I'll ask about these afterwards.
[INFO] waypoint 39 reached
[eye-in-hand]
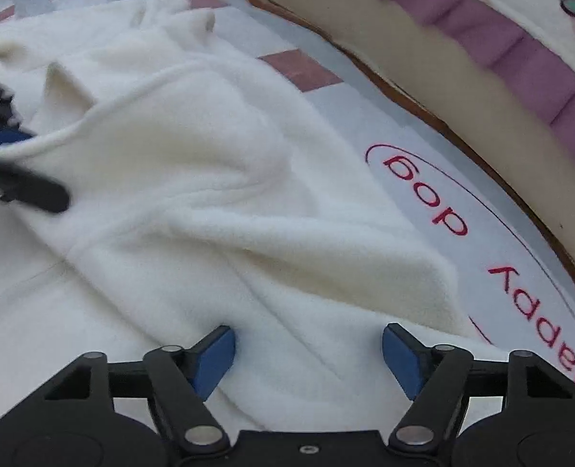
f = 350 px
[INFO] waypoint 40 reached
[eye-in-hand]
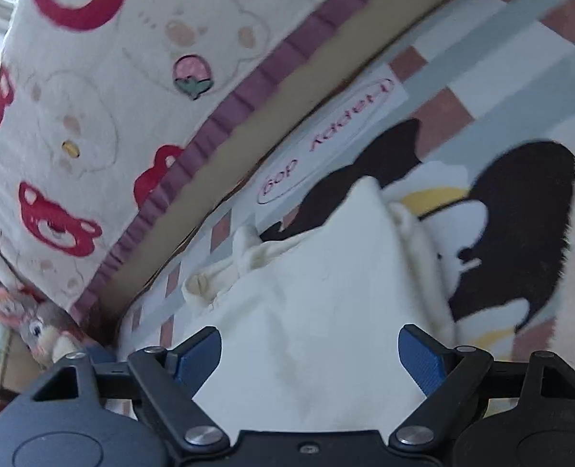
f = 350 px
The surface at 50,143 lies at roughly 0.580 metres from the camera.
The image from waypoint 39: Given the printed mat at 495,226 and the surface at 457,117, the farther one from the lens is the surface at 457,117.
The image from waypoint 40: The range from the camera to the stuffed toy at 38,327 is 0.873 metres.
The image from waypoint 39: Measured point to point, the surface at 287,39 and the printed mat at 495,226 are 0.289 metres apart.
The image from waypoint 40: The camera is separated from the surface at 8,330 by 0.903 metres.
